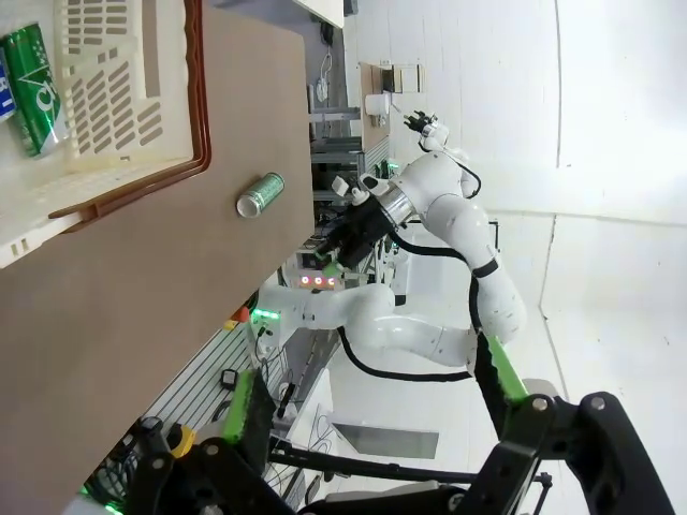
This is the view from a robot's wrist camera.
Tell me if point 658,394 is nearer to the camera than 2000 millimetres.
Options: No | Yes
Answer: No
How far from the basket at pixel 128,119 is point 147,358?
Options: 351 millimetres | 222 millimetres
Answer: 351 millimetres
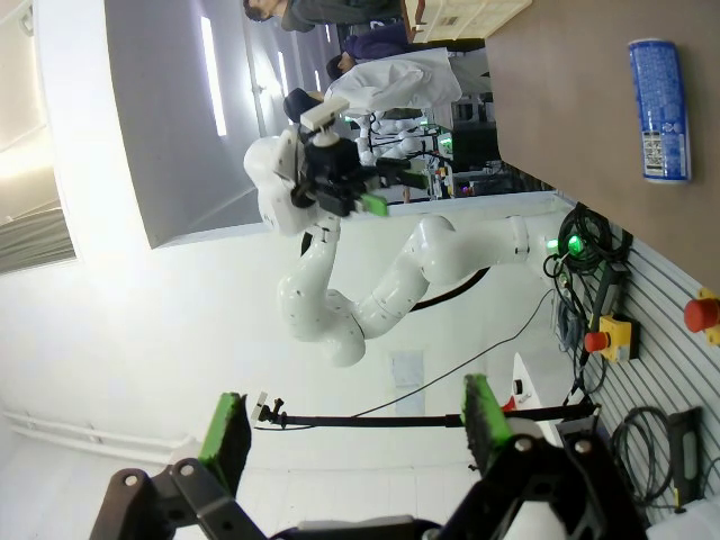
Tell me if point 369,496 is nearer to the camera than 1100 millimetres.
Options: Yes | No
Answer: No
How far from point 257,108 is the blue can at pixel 658,109?
Options: 2102 millimetres | 3753 millimetres
Answer: 3753 millimetres
